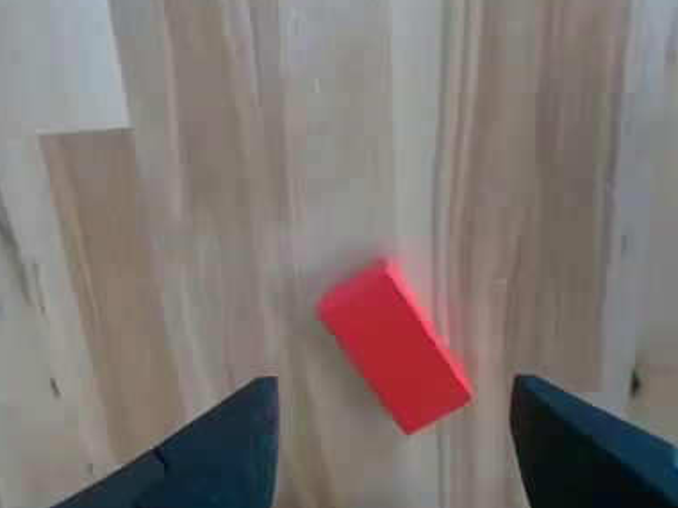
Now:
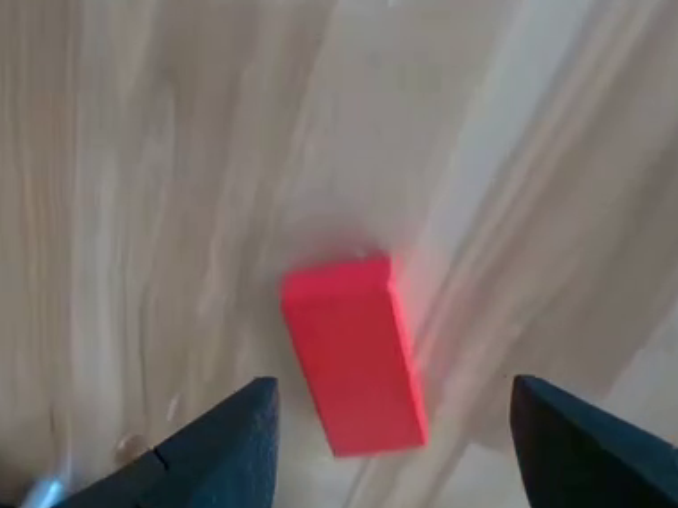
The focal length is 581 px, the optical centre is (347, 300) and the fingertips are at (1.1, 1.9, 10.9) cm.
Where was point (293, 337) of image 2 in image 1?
[341, 345]
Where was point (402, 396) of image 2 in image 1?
[444, 372]
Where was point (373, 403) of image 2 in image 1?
[422, 383]
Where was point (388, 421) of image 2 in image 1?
[439, 395]
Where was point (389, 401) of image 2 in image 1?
[435, 379]
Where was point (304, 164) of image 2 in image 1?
[303, 220]
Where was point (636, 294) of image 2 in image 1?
[577, 224]
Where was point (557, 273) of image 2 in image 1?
[510, 229]
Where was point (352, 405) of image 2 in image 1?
[405, 390]
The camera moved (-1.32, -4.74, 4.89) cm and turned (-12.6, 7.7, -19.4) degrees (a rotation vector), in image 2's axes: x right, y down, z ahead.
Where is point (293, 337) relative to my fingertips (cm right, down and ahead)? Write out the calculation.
In image 1: (341, 345)
Lens distortion: small
Corrected for the turn = (341, 345) rotated by (12.6, -7.7, 19.4) degrees = (270, 201)
Shift in y = 201 - 337 = -136 px
Pixels from centre = 201 - 300 = -99 px
Depth = (focal length · move down - pixels from centre · move ahead) / shift = (581 · (-4.74) - (-99) · 4.89) / (-136) = (-2753.94 - (-484.11)) / (-136) = -2269.83 / (-136) = 16.7 cm
Right of the camera = (x - centre x) · depth / focal length = (293 - 347) · 16.7 / 581 = -1.6 cm
Down from the camera = (y - centre y) · depth / focal length = (337 - 300) · 16.7 / 581 = 1.1 cm
Offset = (right, down, depth) - fingertips = (-1.6, 1.1, 16.7) - (1.1, 1.9, 10.9) = (-2.7, -0.8, 5.8) cm
Is that point where the fingertips would close? no
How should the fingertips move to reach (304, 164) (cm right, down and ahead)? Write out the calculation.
In image 1: (303, 220)
Lens distortion: small
Corrected for the turn = (303, 220) rotated by (12.6, -7.7, 19.4) degrees = (274, 58)
Shift in y = 58 - 164 = -106 px
Pixels from centre = 58 - 300 = -242 px
Depth = (focal length · move down - pixels from centre · move ahead) / shift = (581 · (-4.74) - (-242) · 4.89) / (-106) = (-2753.94 - (-1183.38)) / (-106) = -1570.56 / (-106) = 14.8 cm
Right of the camera = (x - centre x) · depth / focal length = (304 - 347) · 14.8 / 581 = -1.1 cm
Down from the camera = (y - centre y) · depth / focal length = (164 - 300) · 14.8 / 581 = -3.5 cm
Offset = (right, down, depth) - fingertips = (-1.1, -3.5, 14.8) - (1.1, 1.9, 10.9) = (-2.2, -5.4, 3.9) cm
Is that point where the fingertips would close? no
